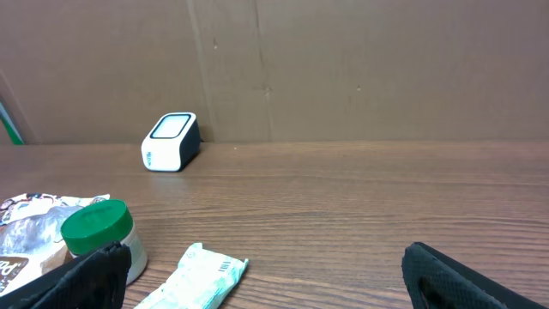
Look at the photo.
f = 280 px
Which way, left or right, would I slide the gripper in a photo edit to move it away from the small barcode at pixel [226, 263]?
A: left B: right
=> B
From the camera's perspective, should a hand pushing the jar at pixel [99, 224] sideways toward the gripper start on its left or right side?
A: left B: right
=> A
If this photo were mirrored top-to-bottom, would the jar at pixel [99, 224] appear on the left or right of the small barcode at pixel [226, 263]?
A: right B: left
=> B
